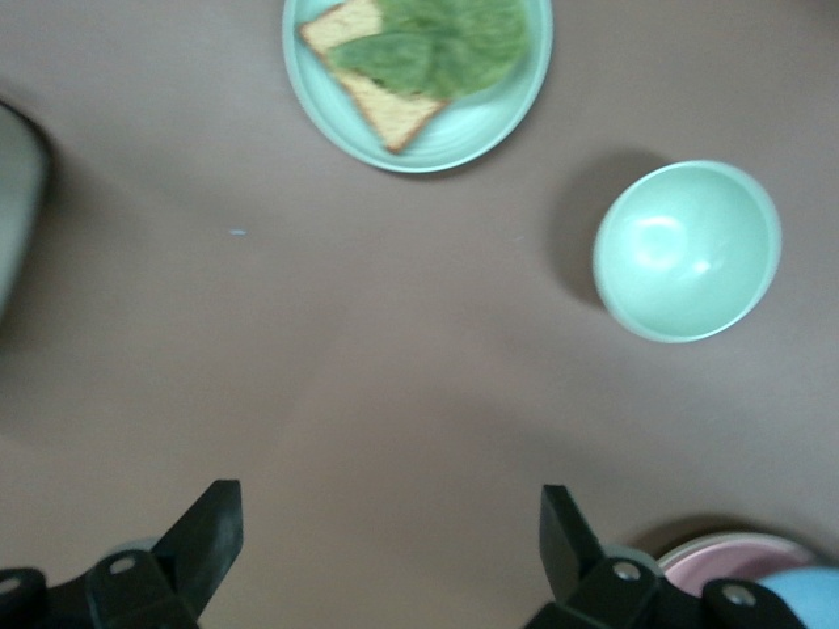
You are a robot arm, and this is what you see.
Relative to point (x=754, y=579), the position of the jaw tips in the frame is higher.
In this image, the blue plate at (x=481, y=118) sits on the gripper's right.
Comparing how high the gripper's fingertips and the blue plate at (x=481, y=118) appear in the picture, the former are lower.
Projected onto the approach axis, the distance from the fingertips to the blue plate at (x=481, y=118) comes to 10.2 inches.
